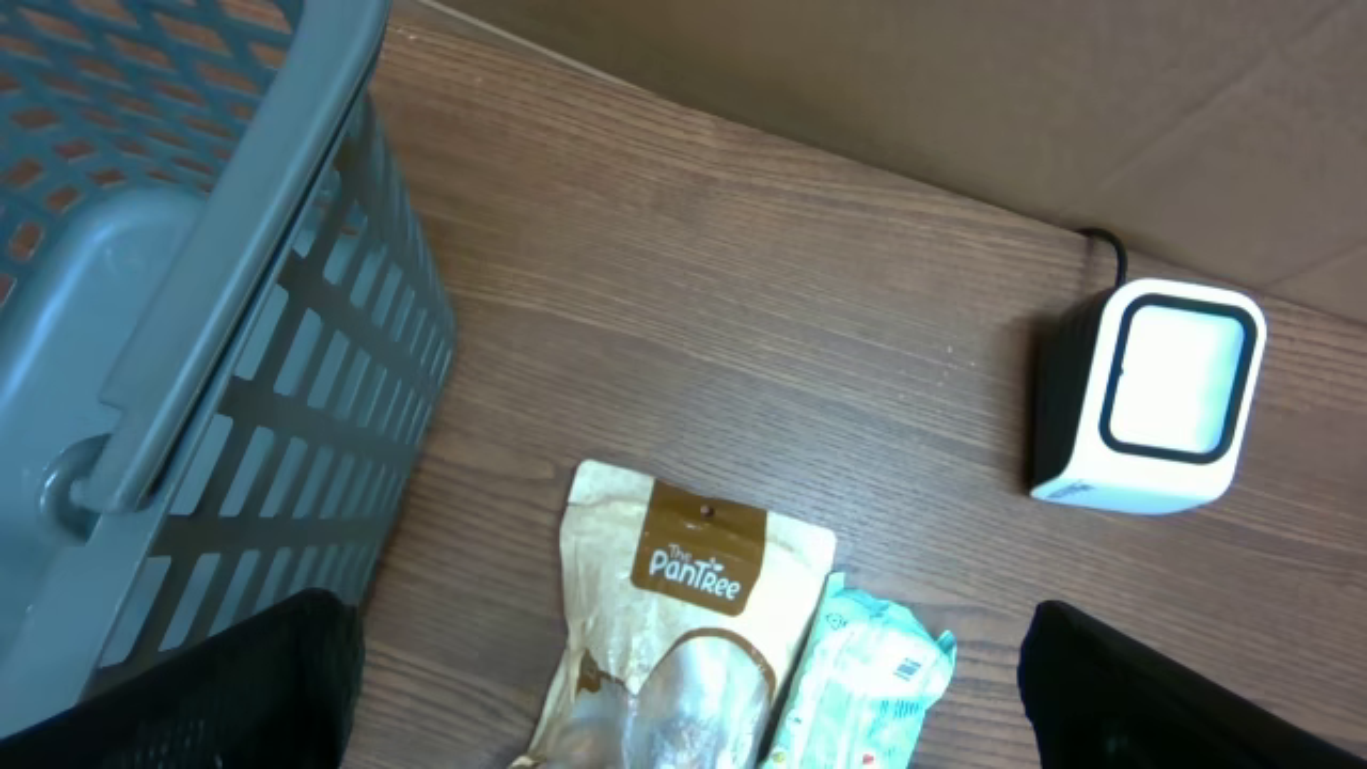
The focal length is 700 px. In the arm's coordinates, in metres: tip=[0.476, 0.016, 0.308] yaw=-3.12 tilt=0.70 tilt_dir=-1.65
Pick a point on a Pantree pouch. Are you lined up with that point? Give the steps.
Pantree pouch: pixel (695, 569)
Going straight down, the gripper lands at: (636, 577)
Gap right in the image ≈ 0.031 m
Gap up in the image ≈ 0.005 m
Image right, in the arm's axes = (cos(yaw), sin(yaw)) = (cos(-3.12), sin(-3.12)) = (-1.000, -0.022)
Image up, in the arm's axes = (-sin(yaw), cos(yaw)) = (0.022, -1.000)
Move = gap right × image right + gap up × image up = 0.031 × (-1.000, -0.022) + 0.005 × (0.022, -1.000) = (-0.031, -0.006) m
Target = tip + move = (0.476, 0.016) + (-0.031, -0.006) = (0.445, 0.010) m
Length of the move = √((-0.031)² + (-0.006)²) = 0.032 m
Lined up (within 0.02 m)? 0.032 ≥ 0.02, so no
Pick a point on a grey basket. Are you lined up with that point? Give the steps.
Grey basket: pixel (229, 323)
Going straight down, the gripper lands at: (636, 577)
Gap right in the image ≈ -0.095 m
Gap up in the image ≈ 0.058 m
Image right, in the arm's axes = (cos(yaw), sin(yaw)) = (cos(-3.12), sin(-3.12)) = (-1.000, -0.022)
Image up, in the arm's axes = (-sin(yaw), cos(yaw)) = (0.022, -1.000)
Move = gap right × image right + gap up × image up = -0.095 × (-1.000, -0.022) + 0.058 × (0.022, -1.000) = (0.096, -0.056) m
Target = tip + move = (0.476, 0.016) + (0.096, -0.056) = (0.572, -0.040) m
Length of the move = √(0.096² + (-0.056)²) = 0.111 m
Lined up (within 0.02 m)? 0.111 ≥ 0.02, so no
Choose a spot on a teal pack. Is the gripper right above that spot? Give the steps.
Teal pack: pixel (876, 669)
Going straight down, the gripper lands at: (636, 577)
Gap right in the image ≈ 0.131 m
Gap up in the image ≈ -0.047 m
Image right, in the arm's axes = (cos(yaw), sin(yaw)) = (cos(-3.12), sin(-3.12)) = (-1.000, -0.022)
Image up, in the arm's axes = (-sin(yaw), cos(yaw)) = (0.022, -1.000)
Move = gap right × image right + gap up × image up = 0.131 × (-1.000, -0.022) + (-0.047) × (0.022, -1.000) = (-0.132, 0.044) m
Target = tip + move = (0.476, 0.016) + (-0.132, 0.044) = (0.344, 0.060) m
Length of the move = √((-0.132)² + 0.044²) = 0.139 m
Lined up (within 0.02 m)? 0.139 ≥ 0.02, so no
